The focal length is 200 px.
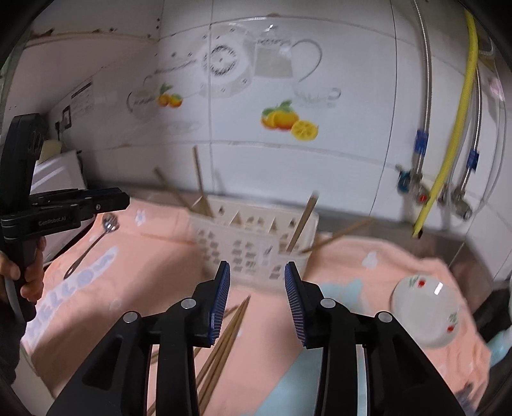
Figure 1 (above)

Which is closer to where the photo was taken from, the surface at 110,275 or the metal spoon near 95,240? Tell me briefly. Should be the surface at 110,275.
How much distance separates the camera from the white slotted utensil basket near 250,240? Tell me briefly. Its depth is about 10.7 in.
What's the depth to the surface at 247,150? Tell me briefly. About 13.7 in from the camera.
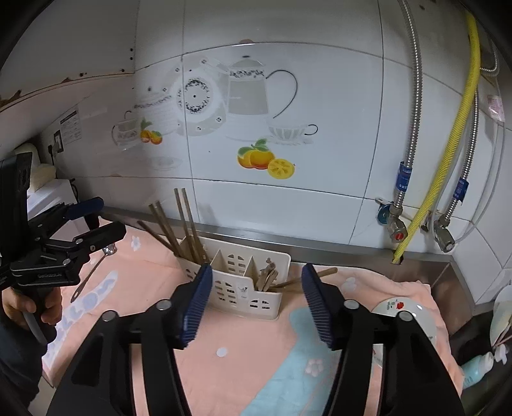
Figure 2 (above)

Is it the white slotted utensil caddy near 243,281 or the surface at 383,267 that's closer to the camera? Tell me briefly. The white slotted utensil caddy near 243,281 is nearer the lens.
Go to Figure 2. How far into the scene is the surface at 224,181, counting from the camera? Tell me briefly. Close to 14.4 in.
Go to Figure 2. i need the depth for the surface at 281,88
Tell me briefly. Estimated at 9.8 in.
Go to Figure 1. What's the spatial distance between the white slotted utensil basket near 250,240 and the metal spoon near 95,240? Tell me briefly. About 18.6 in apart.
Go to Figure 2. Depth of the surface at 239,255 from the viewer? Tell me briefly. Maybe 13.8 in.
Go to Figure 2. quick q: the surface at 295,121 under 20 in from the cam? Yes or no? yes
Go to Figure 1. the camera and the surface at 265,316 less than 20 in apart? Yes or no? yes
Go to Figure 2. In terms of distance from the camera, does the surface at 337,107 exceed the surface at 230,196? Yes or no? no
